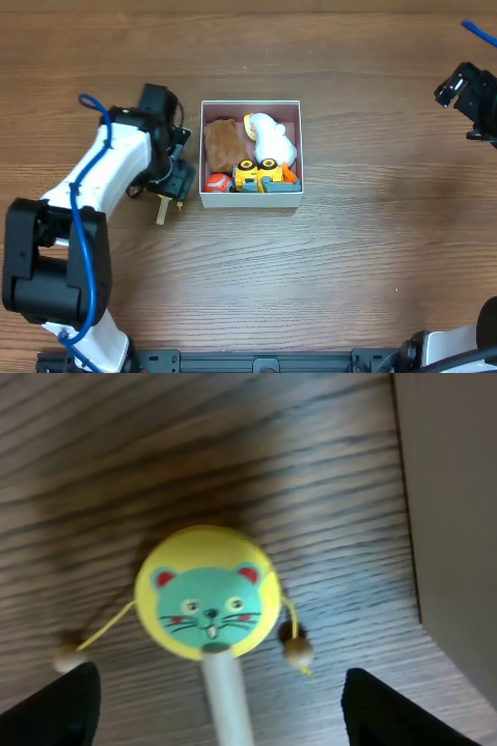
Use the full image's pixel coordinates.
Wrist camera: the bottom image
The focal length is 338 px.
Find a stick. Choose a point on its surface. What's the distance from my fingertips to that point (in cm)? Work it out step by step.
Where the fingertips would meet: at (220, 679), depth ≈ 9.5 cm
Stick: at (228, 699), depth ≈ 12.8 cm
Forward = object depth − fingertip depth = 12.8 − 9.5 = 3.3 cm
Right of the fingertips ≈ 0.3 cm
Down from the fingertips ≈ 1.9 cm
Straight-line distance = √(forward² + right² + down²) = √(3.3² + 0.3² + 1.9²) = 3.8 cm
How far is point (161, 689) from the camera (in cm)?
14.7
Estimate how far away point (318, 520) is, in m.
0.115
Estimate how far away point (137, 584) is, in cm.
11.6
